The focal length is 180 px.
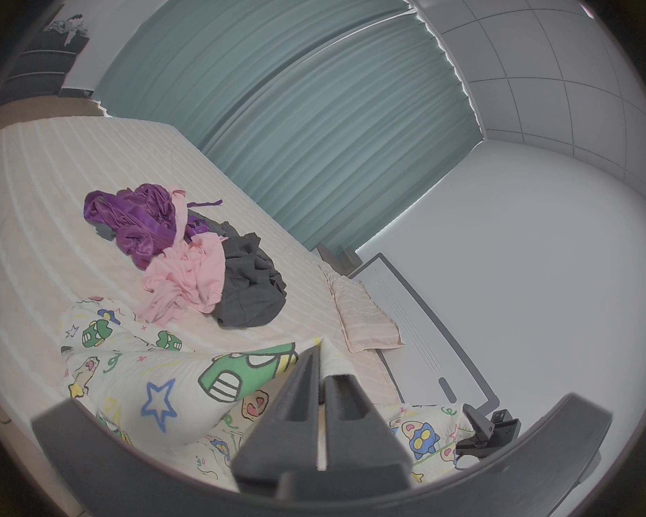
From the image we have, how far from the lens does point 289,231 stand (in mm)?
1719

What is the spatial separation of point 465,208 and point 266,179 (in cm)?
175.7

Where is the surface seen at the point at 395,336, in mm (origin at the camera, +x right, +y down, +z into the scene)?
(452, 487, 1030)

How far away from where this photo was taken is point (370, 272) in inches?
64.11

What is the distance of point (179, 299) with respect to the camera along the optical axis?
1.006ft

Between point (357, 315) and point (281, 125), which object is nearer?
point (357, 315)

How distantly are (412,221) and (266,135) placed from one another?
5.119 feet

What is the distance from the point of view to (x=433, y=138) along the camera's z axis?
147.7 cm

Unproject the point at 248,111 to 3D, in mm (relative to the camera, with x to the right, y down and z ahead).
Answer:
(-578, -1150, 1095)

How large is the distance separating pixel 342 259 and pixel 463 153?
6.391 ft

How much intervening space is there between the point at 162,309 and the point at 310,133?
154.8 centimetres

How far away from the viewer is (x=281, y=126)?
4.028 feet

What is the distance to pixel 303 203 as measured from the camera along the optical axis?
1611 millimetres

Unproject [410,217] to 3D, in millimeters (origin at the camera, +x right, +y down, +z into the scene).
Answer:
(910, -424, 1730)

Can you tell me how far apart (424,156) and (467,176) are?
20.03 inches

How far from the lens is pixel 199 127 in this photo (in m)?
1.060

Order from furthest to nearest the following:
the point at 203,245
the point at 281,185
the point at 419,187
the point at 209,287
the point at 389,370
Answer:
the point at 419,187, the point at 281,185, the point at 389,370, the point at 203,245, the point at 209,287

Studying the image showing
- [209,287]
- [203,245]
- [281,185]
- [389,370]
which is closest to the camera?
[209,287]

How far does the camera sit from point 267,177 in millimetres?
1421

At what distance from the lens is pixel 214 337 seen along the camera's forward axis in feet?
1.150

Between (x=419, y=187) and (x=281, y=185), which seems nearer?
(x=281, y=185)

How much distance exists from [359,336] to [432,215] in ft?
4.423

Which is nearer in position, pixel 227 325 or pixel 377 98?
pixel 227 325
